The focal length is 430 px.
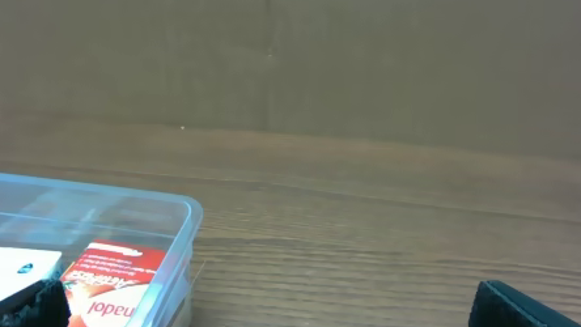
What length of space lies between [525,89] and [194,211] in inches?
19.32

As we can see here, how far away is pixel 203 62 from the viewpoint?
0.60 metres

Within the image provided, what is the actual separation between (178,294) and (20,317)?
185 millimetres

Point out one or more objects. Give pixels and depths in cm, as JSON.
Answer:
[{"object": "red box", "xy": [114, 285], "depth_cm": 25.7}]

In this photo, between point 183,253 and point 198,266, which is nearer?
point 183,253

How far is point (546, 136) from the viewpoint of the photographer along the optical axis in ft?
1.96

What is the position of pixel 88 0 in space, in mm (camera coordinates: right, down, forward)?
(-286, -231, 573)

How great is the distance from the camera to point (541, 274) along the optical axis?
1.286 feet

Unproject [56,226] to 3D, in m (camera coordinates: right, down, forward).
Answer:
(-0.177, 0.048, 0.312)

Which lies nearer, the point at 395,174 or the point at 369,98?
the point at 395,174

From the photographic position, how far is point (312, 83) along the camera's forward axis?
1.956 feet

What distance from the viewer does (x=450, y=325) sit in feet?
1.10

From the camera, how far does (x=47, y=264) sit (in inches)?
11.92

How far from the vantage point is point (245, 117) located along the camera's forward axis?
2.071ft

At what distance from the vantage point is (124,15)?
1.893 ft

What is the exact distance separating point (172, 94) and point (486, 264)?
465 mm

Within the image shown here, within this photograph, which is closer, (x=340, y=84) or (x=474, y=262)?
(x=474, y=262)

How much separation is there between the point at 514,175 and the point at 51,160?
59.5cm
